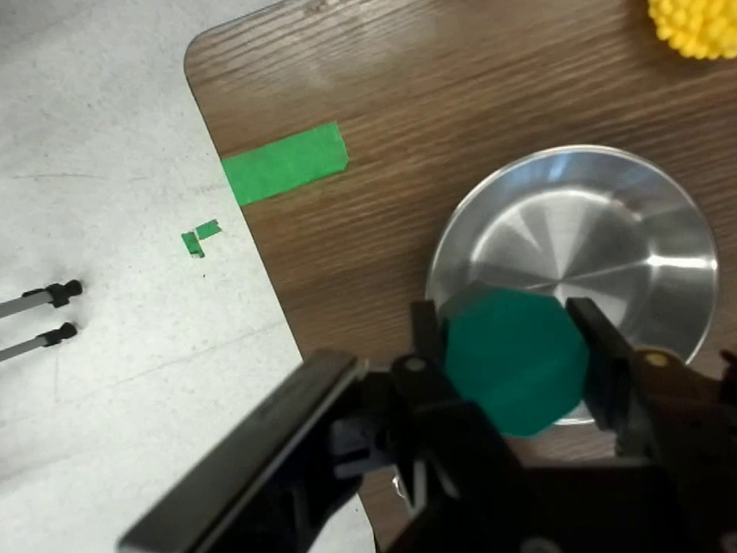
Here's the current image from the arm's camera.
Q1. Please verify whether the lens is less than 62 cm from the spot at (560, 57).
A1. Yes

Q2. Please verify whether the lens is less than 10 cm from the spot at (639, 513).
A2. Yes

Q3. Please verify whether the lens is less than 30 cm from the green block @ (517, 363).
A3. Yes

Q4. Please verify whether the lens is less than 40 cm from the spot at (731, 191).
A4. Yes

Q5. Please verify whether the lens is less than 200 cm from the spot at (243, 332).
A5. Yes

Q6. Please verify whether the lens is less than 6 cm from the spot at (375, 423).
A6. No

